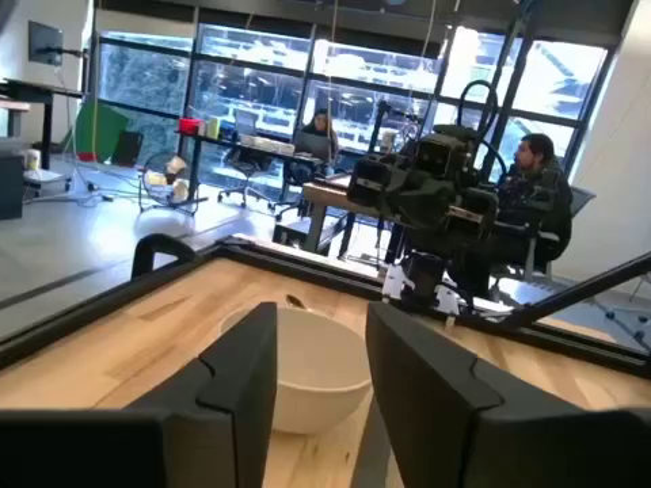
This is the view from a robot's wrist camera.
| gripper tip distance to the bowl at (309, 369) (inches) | 14.6 |
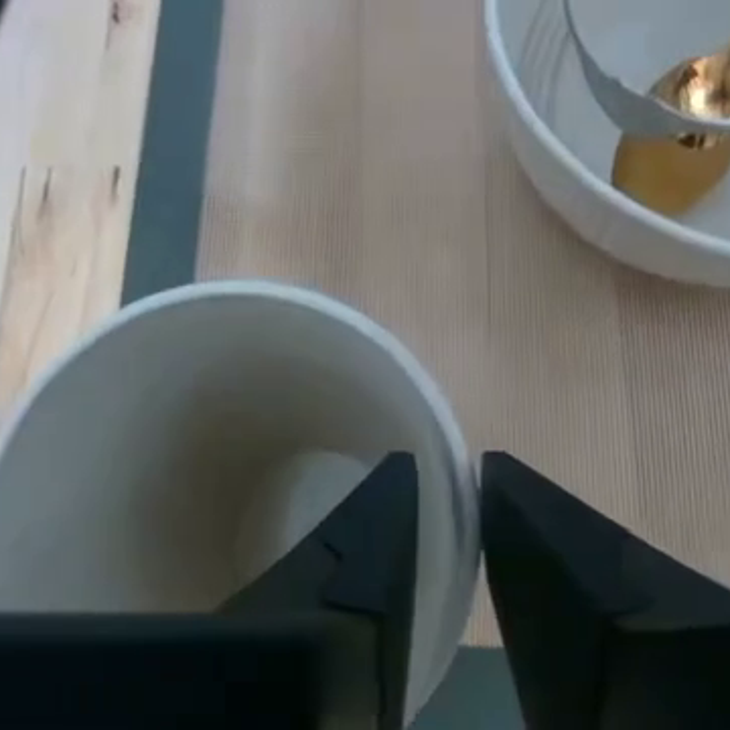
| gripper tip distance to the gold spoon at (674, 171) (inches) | 5.9 |
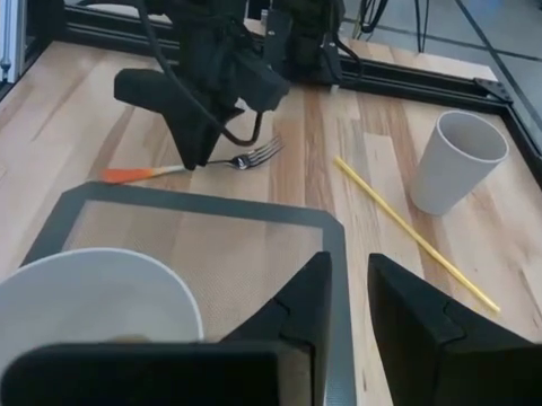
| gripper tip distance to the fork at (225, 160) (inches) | 14.5 |
